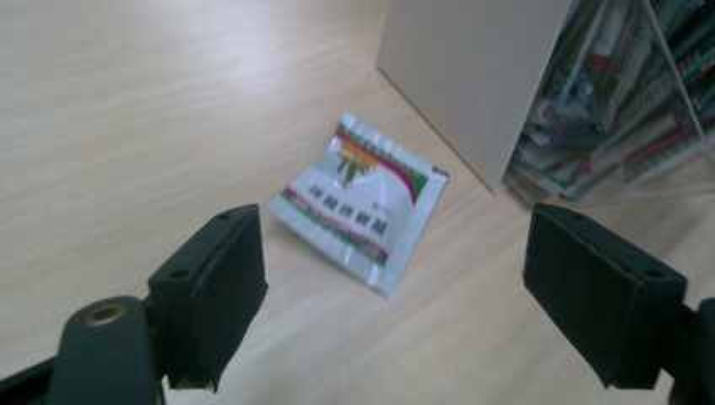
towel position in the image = not in this picture
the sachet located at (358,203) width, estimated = 67 mm
